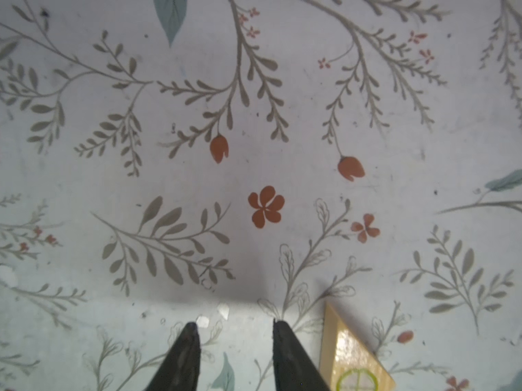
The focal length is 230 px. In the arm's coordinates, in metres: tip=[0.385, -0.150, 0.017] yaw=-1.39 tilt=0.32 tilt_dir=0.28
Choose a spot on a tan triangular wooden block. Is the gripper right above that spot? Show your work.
Tan triangular wooden block: at (352, 359)
Where the gripper would land: (238, 311)
Offset right in the image ≈ 0.050 m
Offset up in the image ≈ -0.013 m
Image right, in the arm's axes = (cos(yaw), sin(yaw)) = (cos(-1.39), sin(-1.39)) = (0.180, -0.984)
Image up, in the arm's axes = (-sin(yaw), cos(yaw)) = (0.984, 0.180)
Move = offset right × image right + offset up × image up = 0.050 × (0.180, -0.984) + (-0.013) × (0.984, 0.180) = (-0.004, -0.052) m
Target = tip + move = (0.385, -0.150) + (-0.004, -0.052) = (0.381, -0.202) m
Length of the move = √((-0.004)² + (-0.052)²) = 0.052 m
Lined up (within 0.02 m)? 0.052 ≥ 0.02, so no
